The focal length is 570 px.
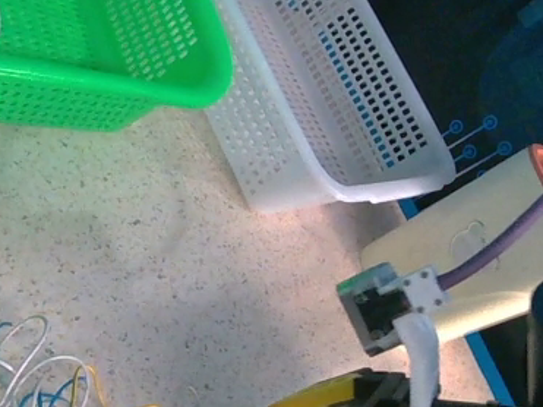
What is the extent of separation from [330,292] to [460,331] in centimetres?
13.2

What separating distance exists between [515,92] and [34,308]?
588 millimetres

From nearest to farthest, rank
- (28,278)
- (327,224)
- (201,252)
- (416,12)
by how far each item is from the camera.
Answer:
(28,278)
(201,252)
(327,224)
(416,12)

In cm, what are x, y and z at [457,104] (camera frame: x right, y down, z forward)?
(23.7, -12.5, 72.9)

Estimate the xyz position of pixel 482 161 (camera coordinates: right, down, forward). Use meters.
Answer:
(0.264, -0.052, 0.712)

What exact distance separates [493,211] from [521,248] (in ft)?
0.130

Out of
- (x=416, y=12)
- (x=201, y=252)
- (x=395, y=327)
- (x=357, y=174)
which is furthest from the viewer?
(x=416, y=12)

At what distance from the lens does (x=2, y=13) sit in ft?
1.381

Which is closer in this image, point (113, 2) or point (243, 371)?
point (243, 371)

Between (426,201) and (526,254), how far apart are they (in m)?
0.294

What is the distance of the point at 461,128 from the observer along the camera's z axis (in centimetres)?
72.7

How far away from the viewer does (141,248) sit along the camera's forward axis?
1.346ft

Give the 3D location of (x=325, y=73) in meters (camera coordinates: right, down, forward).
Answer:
(0.064, -0.152, 0.680)

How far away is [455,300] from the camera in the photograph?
51.8 centimetres

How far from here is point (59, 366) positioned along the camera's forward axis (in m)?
0.327

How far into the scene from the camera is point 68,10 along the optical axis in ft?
1.548

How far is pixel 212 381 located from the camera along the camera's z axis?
1.295 ft

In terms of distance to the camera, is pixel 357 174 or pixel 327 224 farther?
pixel 357 174

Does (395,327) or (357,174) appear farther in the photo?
(357,174)

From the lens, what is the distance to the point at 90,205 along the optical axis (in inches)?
15.66

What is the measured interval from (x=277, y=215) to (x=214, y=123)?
0.102m

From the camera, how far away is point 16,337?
0.319m

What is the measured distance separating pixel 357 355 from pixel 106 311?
25.1 centimetres
